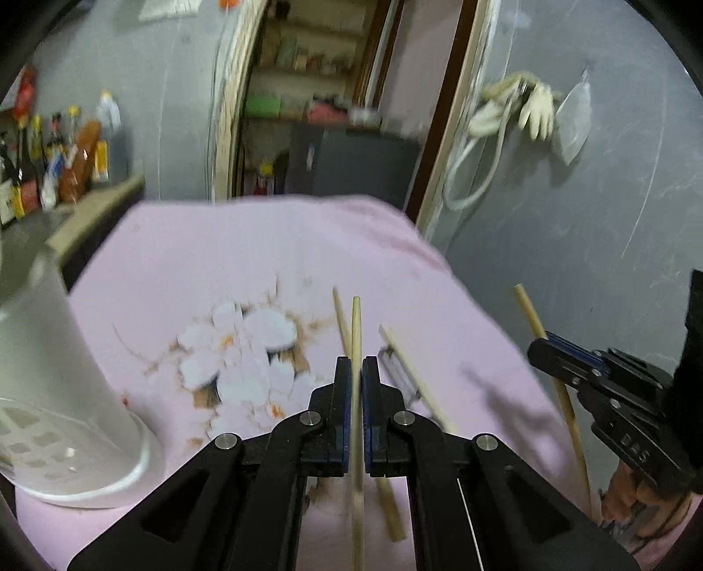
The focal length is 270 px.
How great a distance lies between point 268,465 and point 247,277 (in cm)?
23.0

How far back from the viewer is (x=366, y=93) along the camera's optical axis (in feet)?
5.01

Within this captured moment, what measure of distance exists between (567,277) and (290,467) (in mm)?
796

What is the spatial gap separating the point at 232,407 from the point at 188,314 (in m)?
0.10

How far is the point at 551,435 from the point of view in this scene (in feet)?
0.56

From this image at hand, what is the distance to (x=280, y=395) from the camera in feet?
0.56

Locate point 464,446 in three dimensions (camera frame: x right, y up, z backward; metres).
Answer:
(0.034, -0.046, -0.069)

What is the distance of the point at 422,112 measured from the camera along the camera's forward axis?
3.636 ft

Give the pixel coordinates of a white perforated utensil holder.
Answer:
(48, 395)

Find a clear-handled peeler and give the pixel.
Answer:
(396, 374)

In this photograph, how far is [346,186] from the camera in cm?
112.4

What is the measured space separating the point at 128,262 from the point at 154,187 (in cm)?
48.2

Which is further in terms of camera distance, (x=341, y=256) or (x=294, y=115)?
(x=294, y=115)

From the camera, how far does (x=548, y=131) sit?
49.5 centimetres

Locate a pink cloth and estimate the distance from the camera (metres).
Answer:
(246, 259), 0.285 metres

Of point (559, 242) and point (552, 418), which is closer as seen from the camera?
point (552, 418)

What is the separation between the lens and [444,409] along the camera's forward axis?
0.19 metres

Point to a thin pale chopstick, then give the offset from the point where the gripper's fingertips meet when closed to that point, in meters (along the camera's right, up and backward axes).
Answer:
[356,334], offset (0.002, 0.014, -0.012)

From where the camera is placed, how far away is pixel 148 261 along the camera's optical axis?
0.24m

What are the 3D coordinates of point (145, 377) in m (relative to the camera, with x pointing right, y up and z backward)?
(-0.151, -0.059, -0.146)

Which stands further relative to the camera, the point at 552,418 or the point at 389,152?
the point at 389,152
